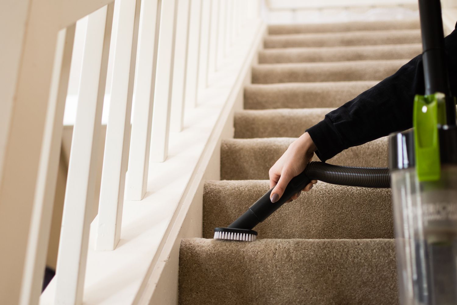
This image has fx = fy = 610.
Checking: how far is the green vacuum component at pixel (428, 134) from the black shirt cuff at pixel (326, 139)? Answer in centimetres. Looks like 59.5 cm.
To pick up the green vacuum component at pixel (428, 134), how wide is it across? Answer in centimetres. I'd say 4.4 cm.
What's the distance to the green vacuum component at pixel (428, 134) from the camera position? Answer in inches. 46.8 in.
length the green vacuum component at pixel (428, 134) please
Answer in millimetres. It measures roughly 167 mm.
